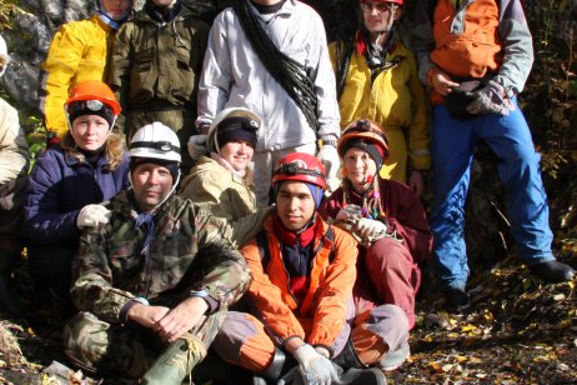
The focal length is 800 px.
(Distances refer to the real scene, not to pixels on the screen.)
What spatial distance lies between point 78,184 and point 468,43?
303 centimetres

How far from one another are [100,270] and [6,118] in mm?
1531

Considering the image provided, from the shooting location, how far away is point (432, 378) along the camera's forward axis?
203 inches

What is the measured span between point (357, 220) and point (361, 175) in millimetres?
413

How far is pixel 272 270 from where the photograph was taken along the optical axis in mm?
5050

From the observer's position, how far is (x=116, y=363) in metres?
4.68

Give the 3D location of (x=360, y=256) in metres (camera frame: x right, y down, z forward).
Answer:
(0.48, 0.43, 5.41)

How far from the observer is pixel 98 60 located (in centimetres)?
595

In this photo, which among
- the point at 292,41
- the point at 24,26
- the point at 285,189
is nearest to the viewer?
the point at 285,189

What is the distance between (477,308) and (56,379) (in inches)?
126

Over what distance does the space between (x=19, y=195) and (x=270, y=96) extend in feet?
6.23

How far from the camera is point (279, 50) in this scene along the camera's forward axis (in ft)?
19.2

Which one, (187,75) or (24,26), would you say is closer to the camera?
(187,75)

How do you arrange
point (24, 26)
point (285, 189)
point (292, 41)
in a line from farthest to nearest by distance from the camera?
point (24, 26), point (292, 41), point (285, 189)

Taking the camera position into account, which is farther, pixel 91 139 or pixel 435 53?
pixel 435 53

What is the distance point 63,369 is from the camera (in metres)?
4.63

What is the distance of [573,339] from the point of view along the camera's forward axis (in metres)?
5.32

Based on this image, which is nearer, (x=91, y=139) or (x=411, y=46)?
(x=91, y=139)

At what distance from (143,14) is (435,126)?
2.44 m

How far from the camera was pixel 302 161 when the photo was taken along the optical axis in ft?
16.3

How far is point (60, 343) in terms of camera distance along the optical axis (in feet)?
16.8

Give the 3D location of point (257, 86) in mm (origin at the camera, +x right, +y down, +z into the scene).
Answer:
(-226, -778, 5821)

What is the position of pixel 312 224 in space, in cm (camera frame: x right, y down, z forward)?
(15, 20, 505)
